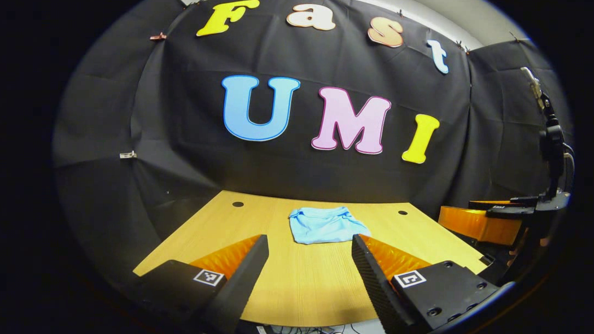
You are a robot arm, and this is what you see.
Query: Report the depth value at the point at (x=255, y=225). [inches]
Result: 24.4 in
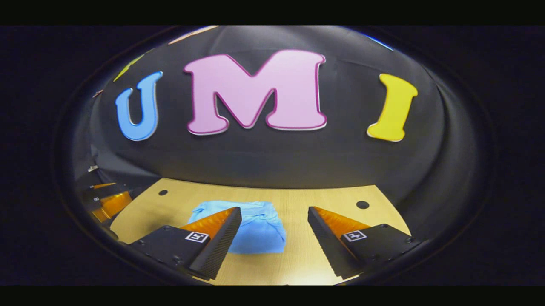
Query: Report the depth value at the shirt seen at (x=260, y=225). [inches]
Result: 13.7 in
